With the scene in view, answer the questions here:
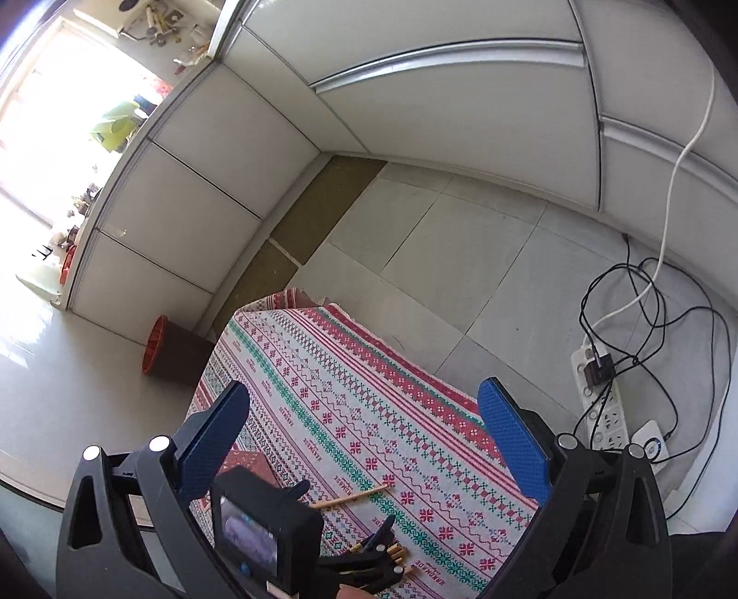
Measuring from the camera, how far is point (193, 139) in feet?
2.603

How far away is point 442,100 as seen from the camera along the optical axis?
1.396 feet

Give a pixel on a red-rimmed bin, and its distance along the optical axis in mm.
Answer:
(170, 350), 879 mm

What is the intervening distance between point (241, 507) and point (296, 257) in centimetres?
94.0

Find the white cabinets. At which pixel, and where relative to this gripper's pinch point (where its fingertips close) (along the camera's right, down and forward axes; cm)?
(194,184), offset (-66.1, -50.2, 76.0)

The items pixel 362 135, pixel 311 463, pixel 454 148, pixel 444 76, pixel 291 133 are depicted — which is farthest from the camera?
pixel 291 133

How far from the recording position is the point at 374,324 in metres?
0.690

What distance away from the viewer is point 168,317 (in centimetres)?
106.3

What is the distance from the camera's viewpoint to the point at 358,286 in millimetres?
772

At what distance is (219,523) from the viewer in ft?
0.493

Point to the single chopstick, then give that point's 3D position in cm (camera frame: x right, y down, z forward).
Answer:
(348, 498), at (-1.9, 21.8, 26.7)

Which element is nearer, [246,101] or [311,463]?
[311,463]

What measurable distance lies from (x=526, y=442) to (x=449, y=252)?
2.024 feet

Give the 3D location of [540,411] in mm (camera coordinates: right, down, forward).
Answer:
(306, 185, 401)

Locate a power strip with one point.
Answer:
(613, 421)

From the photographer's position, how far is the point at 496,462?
208 millimetres

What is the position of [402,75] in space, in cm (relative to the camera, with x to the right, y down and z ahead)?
(7.3, -44.5, 41.4)

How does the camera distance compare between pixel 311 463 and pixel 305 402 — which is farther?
pixel 305 402

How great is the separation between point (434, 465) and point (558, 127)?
48.3 centimetres

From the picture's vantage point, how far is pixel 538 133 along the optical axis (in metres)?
0.337

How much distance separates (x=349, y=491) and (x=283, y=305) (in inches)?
16.58
